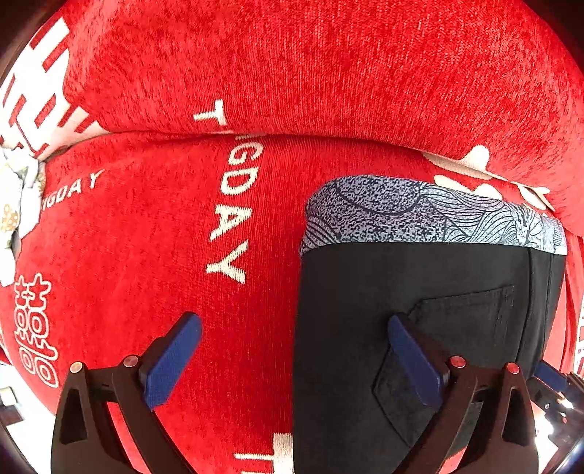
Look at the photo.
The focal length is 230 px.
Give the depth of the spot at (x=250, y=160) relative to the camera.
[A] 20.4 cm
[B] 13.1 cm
[A]
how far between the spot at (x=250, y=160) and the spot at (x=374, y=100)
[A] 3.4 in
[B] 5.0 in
[B]
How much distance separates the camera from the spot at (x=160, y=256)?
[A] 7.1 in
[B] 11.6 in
[A]
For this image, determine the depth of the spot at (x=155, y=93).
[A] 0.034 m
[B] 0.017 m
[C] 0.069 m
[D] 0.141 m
[D]
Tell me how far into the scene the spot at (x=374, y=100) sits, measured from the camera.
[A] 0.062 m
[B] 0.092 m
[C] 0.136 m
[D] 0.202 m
[C]
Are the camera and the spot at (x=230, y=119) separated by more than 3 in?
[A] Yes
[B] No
[A]
